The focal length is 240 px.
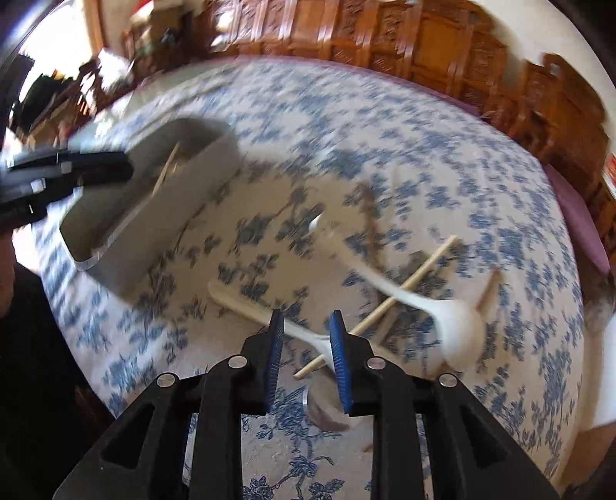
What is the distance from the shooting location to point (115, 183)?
0.109 metres

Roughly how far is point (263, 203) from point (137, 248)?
12.3 centimetres

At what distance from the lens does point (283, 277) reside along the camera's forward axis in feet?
0.590

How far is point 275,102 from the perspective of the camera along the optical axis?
1.150ft

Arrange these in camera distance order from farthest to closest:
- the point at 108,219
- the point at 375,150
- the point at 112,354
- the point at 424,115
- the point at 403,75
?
the point at 403,75
the point at 424,115
the point at 375,150
the point at 108,219
the point at 112,354

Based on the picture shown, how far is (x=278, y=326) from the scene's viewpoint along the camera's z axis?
102 millimetres

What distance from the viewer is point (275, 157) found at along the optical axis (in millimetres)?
258

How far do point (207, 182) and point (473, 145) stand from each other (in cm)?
44.4

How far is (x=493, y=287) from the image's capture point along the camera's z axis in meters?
0.177

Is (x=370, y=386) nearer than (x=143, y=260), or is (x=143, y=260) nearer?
(x=370, y=386)

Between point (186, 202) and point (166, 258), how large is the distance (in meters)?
0.054

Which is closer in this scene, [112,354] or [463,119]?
[112,354]

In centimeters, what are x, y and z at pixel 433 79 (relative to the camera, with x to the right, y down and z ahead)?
(62.1, -88.1, 77.9)

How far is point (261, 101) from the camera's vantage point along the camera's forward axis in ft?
1.167

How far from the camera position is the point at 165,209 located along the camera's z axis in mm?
171

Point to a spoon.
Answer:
(266, 313)

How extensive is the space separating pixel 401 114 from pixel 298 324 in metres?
0.407

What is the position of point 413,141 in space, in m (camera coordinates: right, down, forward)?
(0.160, -0.177, 0.297)
